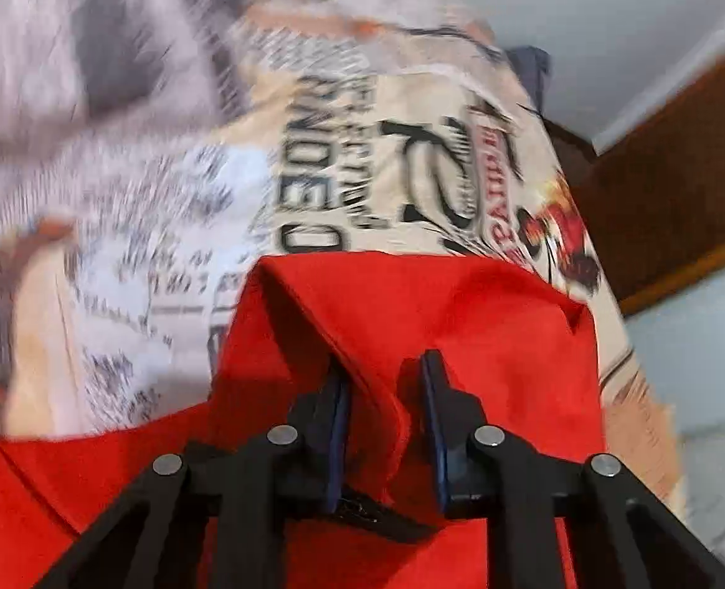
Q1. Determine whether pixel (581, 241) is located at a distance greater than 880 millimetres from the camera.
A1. nope

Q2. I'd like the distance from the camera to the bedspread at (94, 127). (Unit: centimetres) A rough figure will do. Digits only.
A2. 21

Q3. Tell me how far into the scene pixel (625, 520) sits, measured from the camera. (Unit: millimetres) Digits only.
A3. 48

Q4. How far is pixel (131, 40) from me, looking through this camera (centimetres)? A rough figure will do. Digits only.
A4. 20

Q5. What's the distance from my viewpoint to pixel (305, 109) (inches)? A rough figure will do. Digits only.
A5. 11

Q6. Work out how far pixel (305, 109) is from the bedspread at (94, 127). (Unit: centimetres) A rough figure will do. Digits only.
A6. 17

